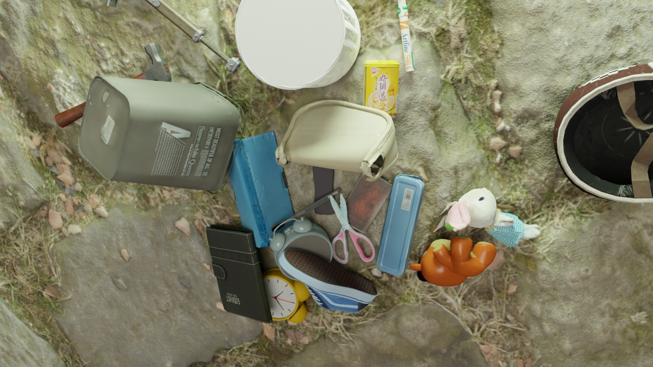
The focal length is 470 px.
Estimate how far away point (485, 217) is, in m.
0.848
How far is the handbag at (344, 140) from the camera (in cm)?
85.5
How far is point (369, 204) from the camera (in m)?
0.964
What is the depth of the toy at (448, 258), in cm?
91.7
